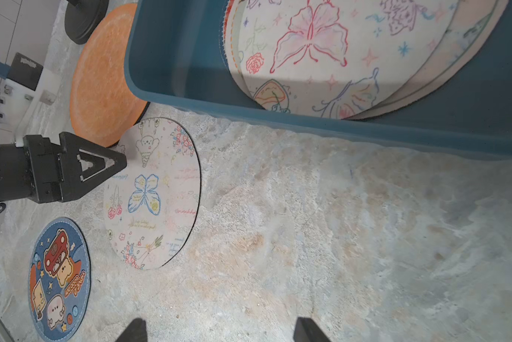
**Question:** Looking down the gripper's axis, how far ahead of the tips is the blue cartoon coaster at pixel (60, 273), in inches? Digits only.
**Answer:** 9.5

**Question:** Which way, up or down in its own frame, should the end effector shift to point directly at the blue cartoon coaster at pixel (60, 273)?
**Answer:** down

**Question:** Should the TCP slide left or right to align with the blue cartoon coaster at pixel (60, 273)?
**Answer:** left

